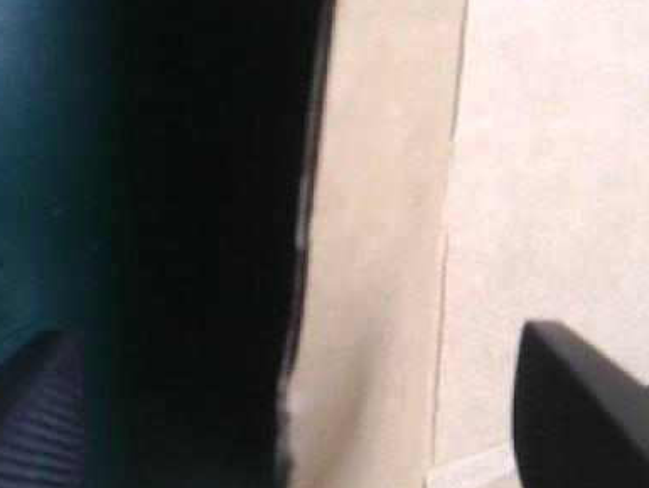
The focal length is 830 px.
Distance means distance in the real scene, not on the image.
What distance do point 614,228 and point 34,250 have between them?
17.6cm

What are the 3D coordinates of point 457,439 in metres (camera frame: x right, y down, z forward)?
(0.037, 0.054, 0.242)

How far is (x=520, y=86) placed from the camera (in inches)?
8.36

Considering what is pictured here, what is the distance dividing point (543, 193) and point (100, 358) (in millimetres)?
129

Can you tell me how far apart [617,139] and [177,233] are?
14.1cm

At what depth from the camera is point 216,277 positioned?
17.5 centimetres

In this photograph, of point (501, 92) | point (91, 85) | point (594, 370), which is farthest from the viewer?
point (501, 92)

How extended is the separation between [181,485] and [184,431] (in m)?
0.01

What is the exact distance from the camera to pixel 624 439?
8.9 centimetres

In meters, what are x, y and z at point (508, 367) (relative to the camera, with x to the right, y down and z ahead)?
(0.053, 0.035, 0.247)

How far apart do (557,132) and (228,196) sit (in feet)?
0.34

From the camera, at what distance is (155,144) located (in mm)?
156

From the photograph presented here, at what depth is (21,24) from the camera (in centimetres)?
13.4

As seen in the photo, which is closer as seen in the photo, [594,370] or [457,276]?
[594,370]

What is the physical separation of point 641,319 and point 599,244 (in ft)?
0.14

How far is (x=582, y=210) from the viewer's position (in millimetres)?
245

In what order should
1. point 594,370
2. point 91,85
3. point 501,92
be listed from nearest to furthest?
point 594,370, point 91,85, point 501,92

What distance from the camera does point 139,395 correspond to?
17.4 centimetres

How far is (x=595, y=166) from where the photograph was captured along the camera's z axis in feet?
0.79

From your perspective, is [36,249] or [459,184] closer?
[36,249]

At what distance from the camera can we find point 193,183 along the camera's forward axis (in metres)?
0.16

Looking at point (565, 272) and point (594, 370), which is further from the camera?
point (565, 272)

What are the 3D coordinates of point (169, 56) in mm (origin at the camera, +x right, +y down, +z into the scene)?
(-29, -35, 152)
